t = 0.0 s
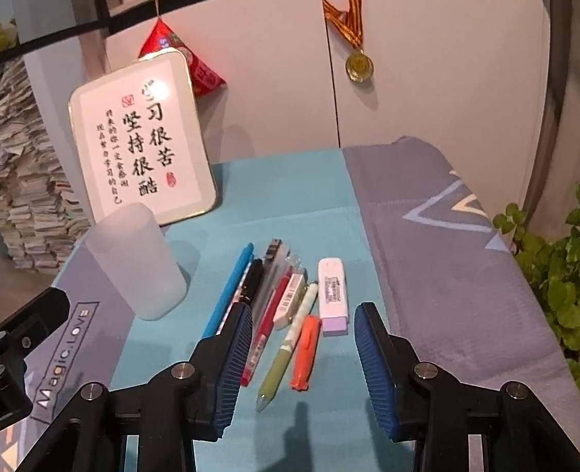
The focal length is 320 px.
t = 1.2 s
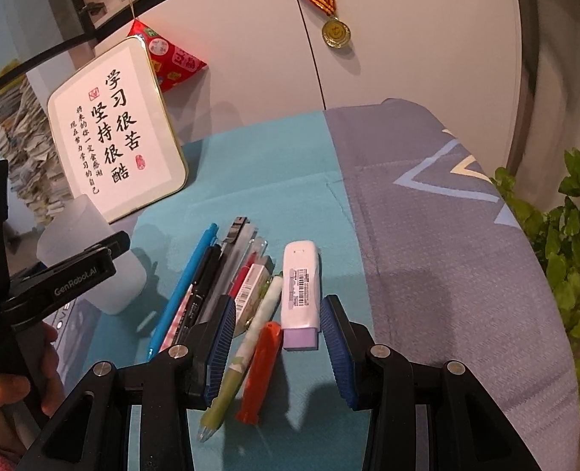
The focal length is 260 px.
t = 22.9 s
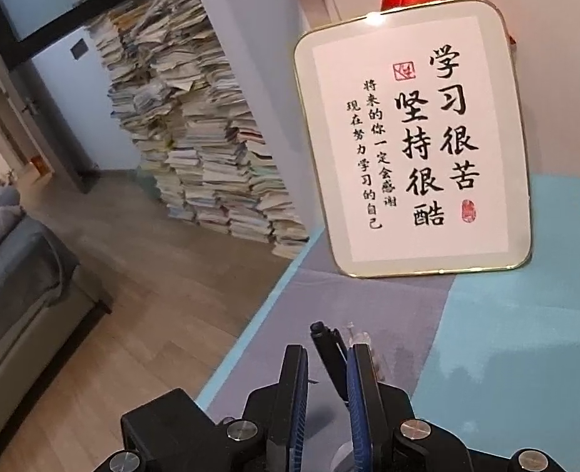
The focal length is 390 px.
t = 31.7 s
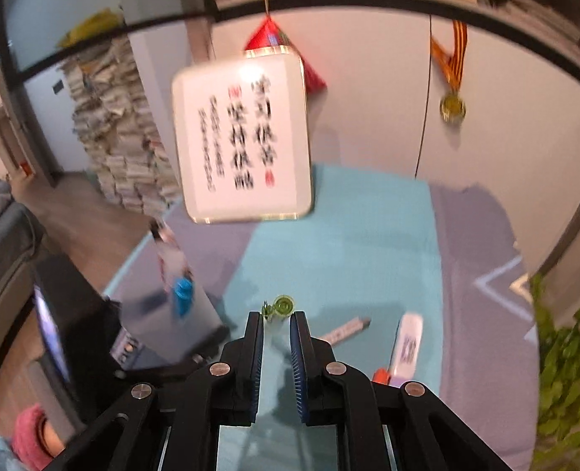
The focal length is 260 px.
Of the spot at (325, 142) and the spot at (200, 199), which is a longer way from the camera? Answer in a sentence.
It's the spot at (325, 142).
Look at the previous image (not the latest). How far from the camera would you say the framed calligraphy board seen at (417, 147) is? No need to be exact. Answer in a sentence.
The framed calligraphy board seen at (417, 147) sits about 31 cm away.
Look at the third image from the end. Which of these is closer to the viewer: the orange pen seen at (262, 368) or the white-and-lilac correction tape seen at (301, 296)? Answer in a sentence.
The orange pen is the nearer one.
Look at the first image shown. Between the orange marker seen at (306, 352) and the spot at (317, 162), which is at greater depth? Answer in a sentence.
The spot at (317, 162) is further away.
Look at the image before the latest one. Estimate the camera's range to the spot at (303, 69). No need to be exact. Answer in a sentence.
I'd estimate 33 cm.
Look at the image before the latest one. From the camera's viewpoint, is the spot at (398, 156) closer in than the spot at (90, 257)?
Yes
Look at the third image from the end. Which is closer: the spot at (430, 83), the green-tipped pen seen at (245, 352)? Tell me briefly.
Should be the green-tipped pen seen at (245, 352).
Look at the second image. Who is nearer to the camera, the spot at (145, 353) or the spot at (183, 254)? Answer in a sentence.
The spot at (145, 353) is nearer.
